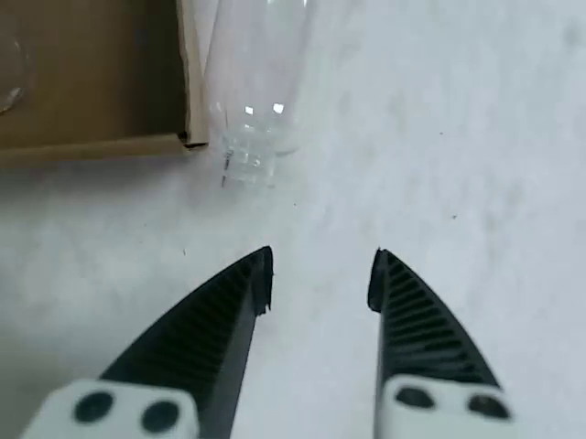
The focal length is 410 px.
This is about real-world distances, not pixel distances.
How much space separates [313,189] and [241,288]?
8.0cm

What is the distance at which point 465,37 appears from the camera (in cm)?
18.8

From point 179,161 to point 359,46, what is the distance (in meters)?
0.094

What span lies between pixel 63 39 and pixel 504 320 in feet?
0.766

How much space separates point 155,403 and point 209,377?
1.4 cm

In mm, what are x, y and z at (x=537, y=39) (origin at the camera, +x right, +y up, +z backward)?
(110, 83, -191)

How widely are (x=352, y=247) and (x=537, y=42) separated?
0.127 metres

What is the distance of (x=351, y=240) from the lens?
0.190 meters

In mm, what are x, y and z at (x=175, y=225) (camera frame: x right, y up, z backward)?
(-54, -2, -182)

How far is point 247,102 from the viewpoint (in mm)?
179

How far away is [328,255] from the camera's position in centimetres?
19.0

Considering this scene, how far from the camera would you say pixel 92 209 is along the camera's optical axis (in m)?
0.178

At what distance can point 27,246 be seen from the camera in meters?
0.177

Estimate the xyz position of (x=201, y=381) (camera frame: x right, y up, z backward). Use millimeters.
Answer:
(-20, -33, -85)

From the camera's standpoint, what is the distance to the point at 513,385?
0.676 ft

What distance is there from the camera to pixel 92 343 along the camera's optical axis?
0.605ft

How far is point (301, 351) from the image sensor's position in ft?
0.636

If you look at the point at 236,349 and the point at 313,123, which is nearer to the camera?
the point at 236,349

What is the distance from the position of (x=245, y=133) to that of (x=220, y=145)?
0.041ft

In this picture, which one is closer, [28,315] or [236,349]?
[236,349]

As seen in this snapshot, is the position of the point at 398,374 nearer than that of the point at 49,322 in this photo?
Yes
